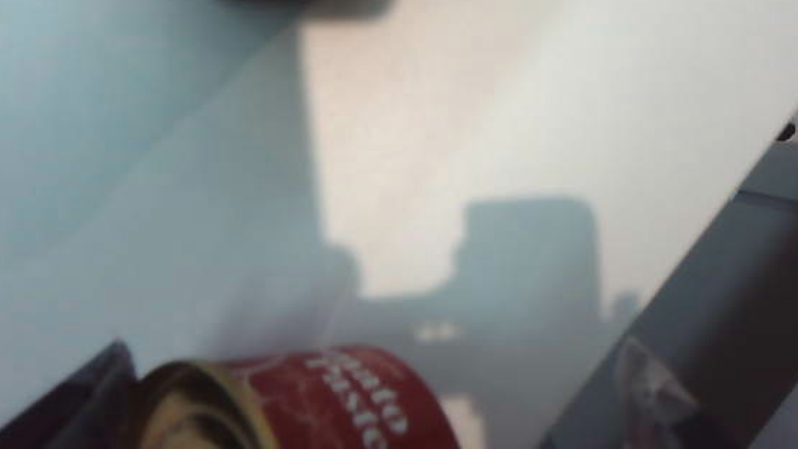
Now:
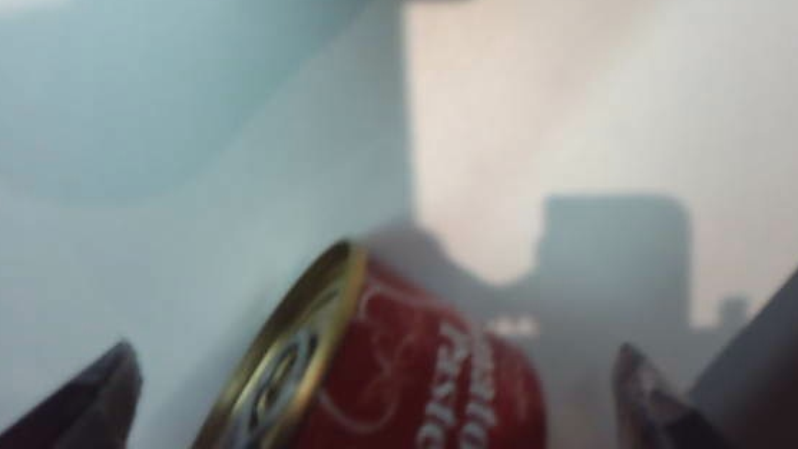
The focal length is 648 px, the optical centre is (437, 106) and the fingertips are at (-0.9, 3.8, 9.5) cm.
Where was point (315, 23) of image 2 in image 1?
[201, 77]
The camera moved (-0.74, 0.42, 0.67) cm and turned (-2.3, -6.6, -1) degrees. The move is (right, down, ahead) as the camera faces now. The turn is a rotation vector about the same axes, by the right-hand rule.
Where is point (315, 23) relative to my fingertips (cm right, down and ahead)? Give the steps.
Match in image 1: (201, 77)
Lens distortion: small
With the camera's turn undone = (201, 77) rotated by (2.3, 6.6, 1) degrees = (283, 49)
Shift in x = 283 - 315 = -32 px
Pixels from centre = 283 - 437 = -154 px
Depth = (focal length * move right - pixels from centre * move ahead) / shift = (648 * (-0.74) - (-154) * 0.67) / (-32) = (-479.52 - (-103.18)) / (-32) = -376.34 / (-32) = 11.8 cm
Right of the camera = (x - centre x) * depth / focal length = (315 - 437) * 11.8 / 648 = -2.2 cm
Down from the camera = (y - centre y) * depth / focal length = (23 - 106) * 11.8 / 648 = -1.5 cm
From the fingertips = (right, down, depth) - fingertips = (-2.2, -1.5, 11.8) - (-0.9, 3.8, 9.5) = (-1.3, -5.3, 2.3) cm
Between the fingers? no
